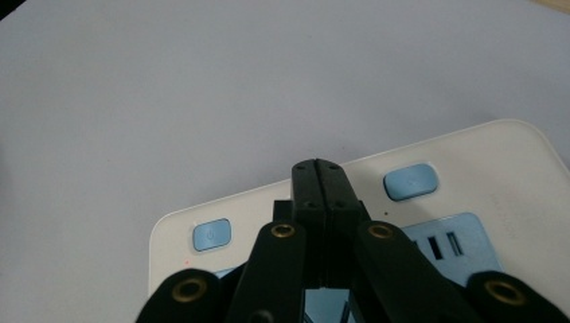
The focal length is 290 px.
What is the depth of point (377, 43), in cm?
17.4
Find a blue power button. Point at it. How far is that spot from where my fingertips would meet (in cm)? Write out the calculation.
Where the fingertips would meet: pixel (307, 178), depth ≈ 11.2 cm
Blue power button: pixel (210, 236), depth ≈ 12.6 cm
Forward = object depth − fingertip depth = 12.6 − 11.2 = 1.4 cm
Right of the fingertips ≈ -4.1 cm
Down from the fingertips ≈ 2.6 cm
Total distance = √(forward² + right² + down²) = √(1.4² + (-4.1)² + 2.6²) = 5.1 cm
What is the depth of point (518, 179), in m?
0.101
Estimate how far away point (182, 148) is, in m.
0.188
